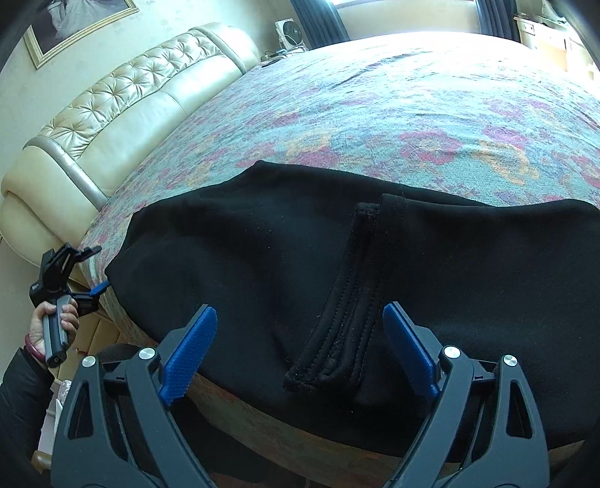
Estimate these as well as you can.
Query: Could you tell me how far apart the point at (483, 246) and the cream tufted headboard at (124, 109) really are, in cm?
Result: About 131.2 centimeters
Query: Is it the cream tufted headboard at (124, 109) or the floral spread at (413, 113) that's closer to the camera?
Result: The floral spread
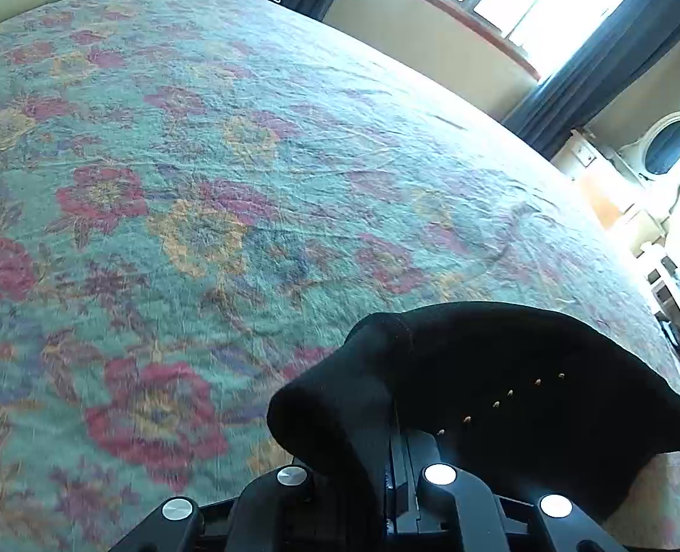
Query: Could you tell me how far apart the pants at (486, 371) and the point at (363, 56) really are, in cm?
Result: About 105.8 centimeters
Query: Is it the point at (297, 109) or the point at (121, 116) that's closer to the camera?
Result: The point at (121, 116)
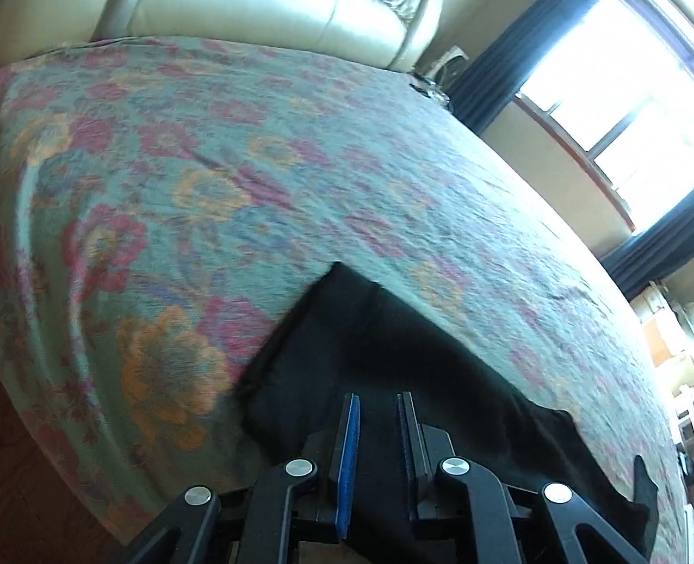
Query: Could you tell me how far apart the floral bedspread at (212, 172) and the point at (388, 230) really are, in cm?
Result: About 20.3 centimeters
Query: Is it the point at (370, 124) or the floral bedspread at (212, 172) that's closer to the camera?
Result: The floral bedspread at (212, 172)
